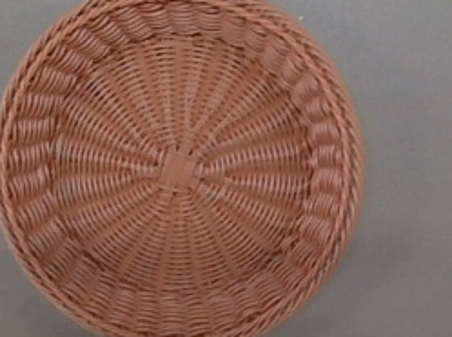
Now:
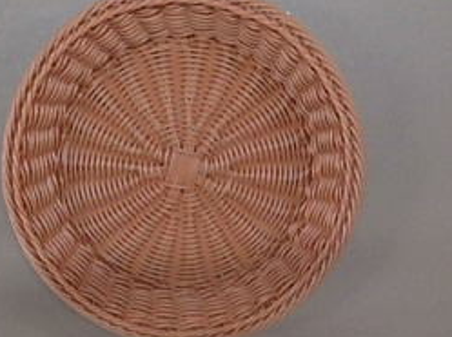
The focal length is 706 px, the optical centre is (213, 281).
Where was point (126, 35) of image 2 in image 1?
[128, 29]
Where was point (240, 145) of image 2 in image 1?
[238, 152]
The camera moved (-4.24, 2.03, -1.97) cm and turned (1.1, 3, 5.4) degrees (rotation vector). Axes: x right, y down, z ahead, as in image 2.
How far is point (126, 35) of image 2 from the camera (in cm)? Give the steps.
Match in image 1: (128, 29)
Lens distortion: small
Without the rotation = (128, 29) rotated by (-1.1, -3, -5.4) degrees = (68, 53)
Disparity in x = 68 - 126 = -58 px
Pixels from centre = 68 - 213 = -145 px
Depth = (focal length × move right - pixels from centre × move ahead) / disparity = (706 × (-4.24) - (-145) × (-1.97)) / (-58) = (-2993.44 - 285.65) / (-58) = -3279.09 / (-58) = 56.5 cm
